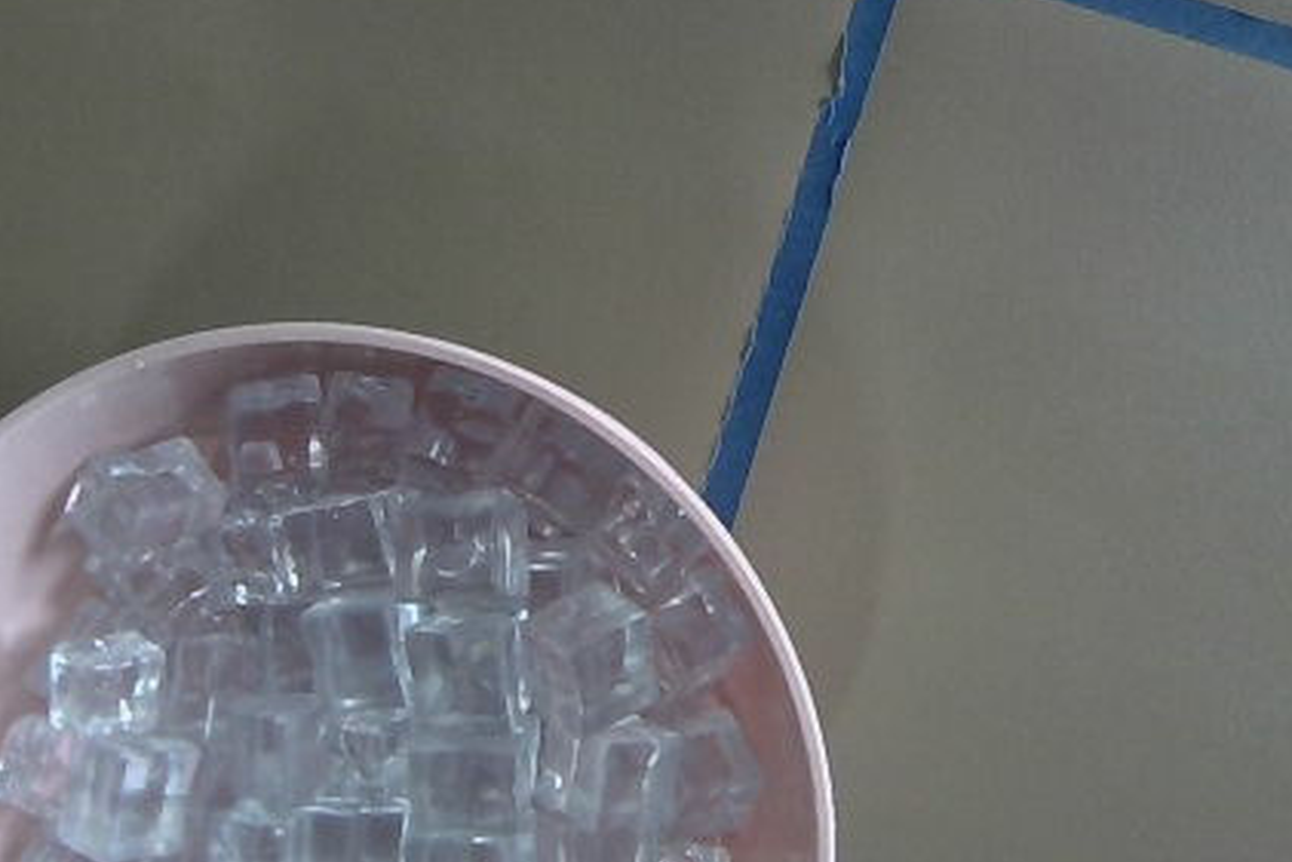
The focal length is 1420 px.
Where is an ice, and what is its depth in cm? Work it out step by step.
Location: (99, 676)
Edge pixels: (50, 682), (158, 682)
Span in pixels = 158 - 50 = 108 px
Actual span ~ 2.3 cm
Depth = focal length * actual span / span in pixels = 1420 * 2.3 / 108 = 30.2 cm
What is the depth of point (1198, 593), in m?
0.36
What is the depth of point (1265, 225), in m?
0.36
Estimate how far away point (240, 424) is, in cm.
31.6
